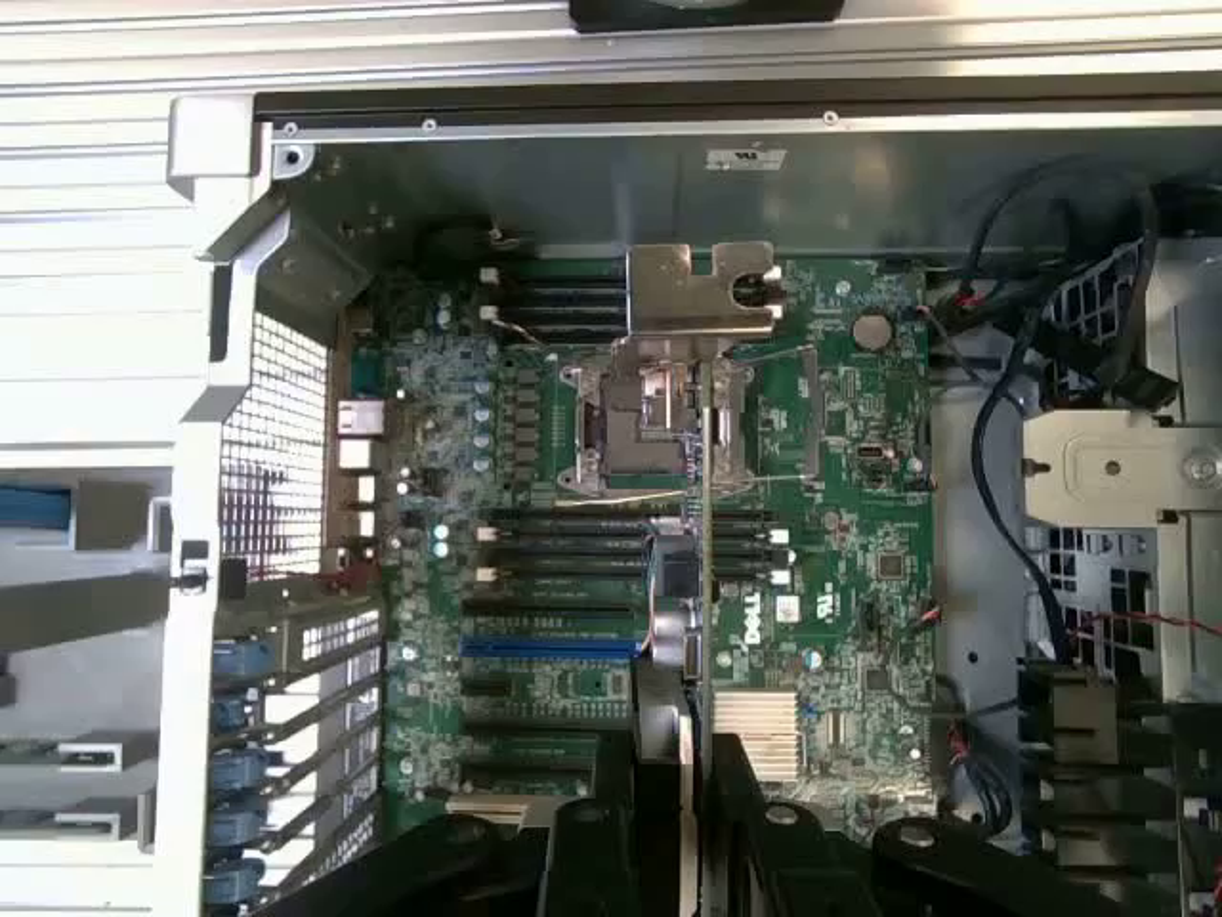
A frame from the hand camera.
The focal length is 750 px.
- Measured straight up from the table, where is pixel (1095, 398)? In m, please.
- 0.075 metres
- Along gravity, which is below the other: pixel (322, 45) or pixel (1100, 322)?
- Pixel (322, 45)
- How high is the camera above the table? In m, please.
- 0.406 metres
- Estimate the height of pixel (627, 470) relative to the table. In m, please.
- 0.016 metres
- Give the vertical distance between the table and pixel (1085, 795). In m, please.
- 0.086 metres
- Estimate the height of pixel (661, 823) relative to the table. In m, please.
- 0.285 metres
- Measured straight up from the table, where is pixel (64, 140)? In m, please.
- 0.000 metres
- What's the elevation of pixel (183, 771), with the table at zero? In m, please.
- 0.164 metres
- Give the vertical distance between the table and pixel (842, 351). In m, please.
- 0.016 metres
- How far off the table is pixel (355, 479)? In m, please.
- 0.032 metres
